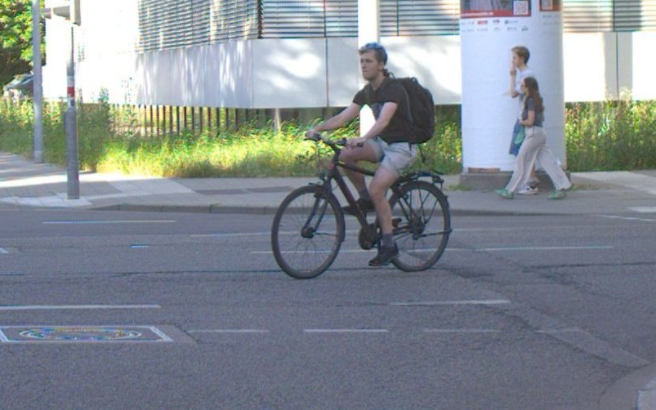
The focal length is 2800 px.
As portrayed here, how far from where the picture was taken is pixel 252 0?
166 ft

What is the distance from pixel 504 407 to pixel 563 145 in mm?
21312

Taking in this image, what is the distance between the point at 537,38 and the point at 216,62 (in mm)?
19690

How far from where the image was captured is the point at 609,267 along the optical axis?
22282 mm

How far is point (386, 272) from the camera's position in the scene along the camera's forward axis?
21.7 m

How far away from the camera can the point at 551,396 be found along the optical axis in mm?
13969

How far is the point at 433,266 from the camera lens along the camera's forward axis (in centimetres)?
2240

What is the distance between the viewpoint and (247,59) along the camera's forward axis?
166ft

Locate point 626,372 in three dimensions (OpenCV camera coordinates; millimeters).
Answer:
(1590, 891, 15089)

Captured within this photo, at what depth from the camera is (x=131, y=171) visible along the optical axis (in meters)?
43.2

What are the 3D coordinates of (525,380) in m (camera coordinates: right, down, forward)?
(1.03, 0.91, 14.72)

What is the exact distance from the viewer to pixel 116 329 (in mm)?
17031

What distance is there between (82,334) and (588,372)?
330 centimetres

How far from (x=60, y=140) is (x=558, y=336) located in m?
33.2

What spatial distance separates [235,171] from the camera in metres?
40.9

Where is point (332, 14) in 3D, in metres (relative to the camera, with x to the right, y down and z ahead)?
(0.07, -3.18, 47.15)
